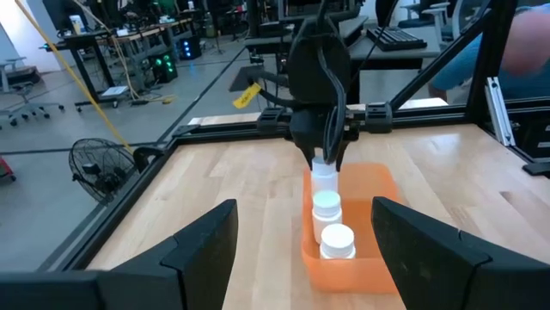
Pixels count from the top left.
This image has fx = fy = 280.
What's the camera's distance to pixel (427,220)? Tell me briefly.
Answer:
8.2 cm or so.
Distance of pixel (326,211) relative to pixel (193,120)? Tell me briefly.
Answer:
~61.4 cm
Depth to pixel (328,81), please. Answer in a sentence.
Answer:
I'd estimate 25.8 cm.
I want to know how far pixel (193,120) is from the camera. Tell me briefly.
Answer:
Roughly 84.1 cm from the viewpoint.
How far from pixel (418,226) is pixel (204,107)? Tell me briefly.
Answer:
Best guess: 341.7 cm.
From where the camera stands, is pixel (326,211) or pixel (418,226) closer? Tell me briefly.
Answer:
Closer: pixel (418,226)
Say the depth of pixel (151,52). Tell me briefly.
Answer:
About 423.6 cm.
